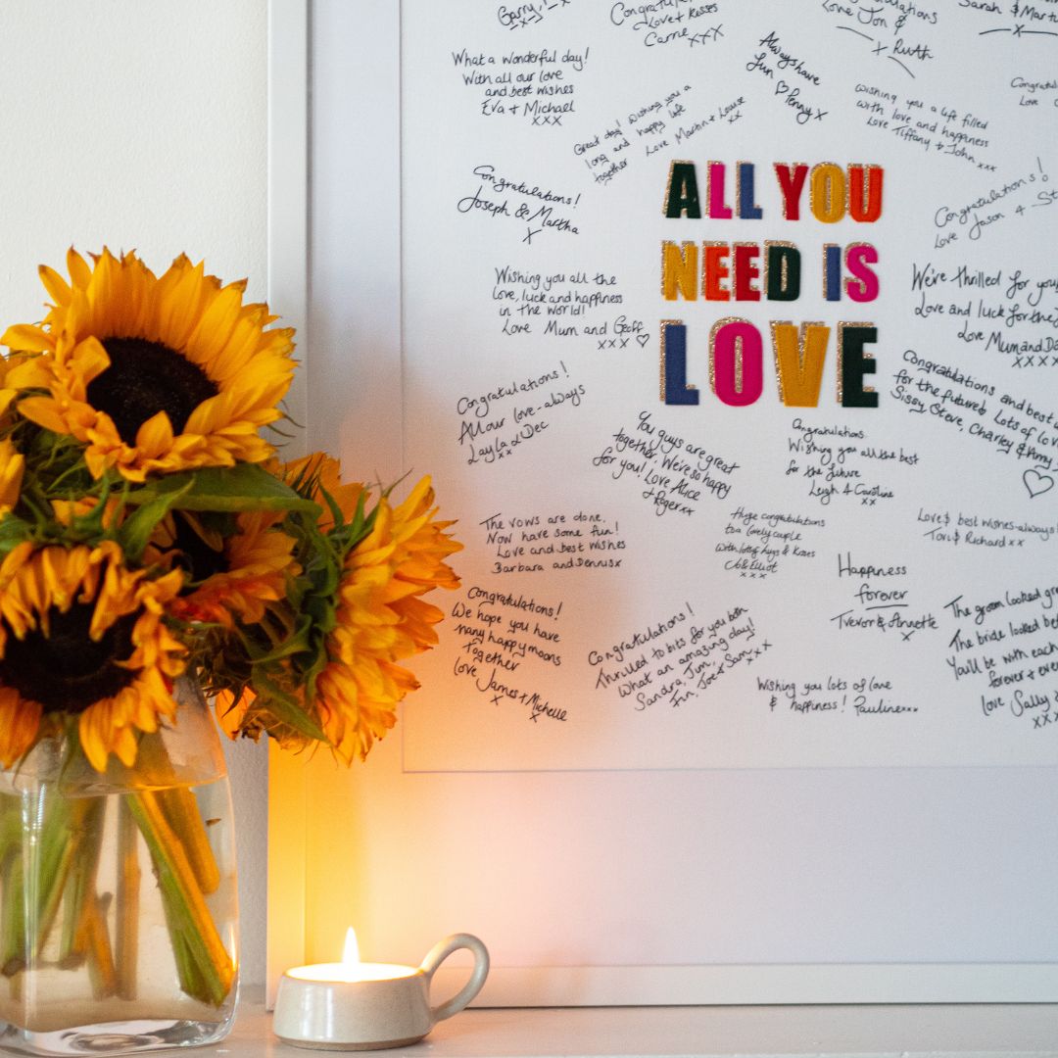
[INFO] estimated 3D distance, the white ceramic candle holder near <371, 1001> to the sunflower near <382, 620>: 178 mm
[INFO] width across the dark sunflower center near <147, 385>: 57 mm
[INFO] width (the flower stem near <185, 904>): 19 mm
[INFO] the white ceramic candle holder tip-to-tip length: 102 mm
